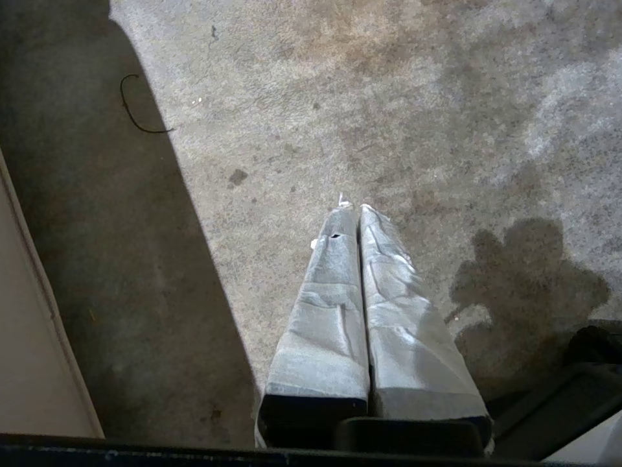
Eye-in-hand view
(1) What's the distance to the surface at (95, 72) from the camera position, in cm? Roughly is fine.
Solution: 57
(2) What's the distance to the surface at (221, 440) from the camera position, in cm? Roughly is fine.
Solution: 58
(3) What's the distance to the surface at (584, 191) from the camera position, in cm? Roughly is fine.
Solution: 54
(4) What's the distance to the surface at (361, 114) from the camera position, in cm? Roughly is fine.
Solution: 55
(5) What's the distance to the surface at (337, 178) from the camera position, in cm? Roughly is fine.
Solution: 56
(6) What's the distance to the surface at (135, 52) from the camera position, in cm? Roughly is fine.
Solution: 57
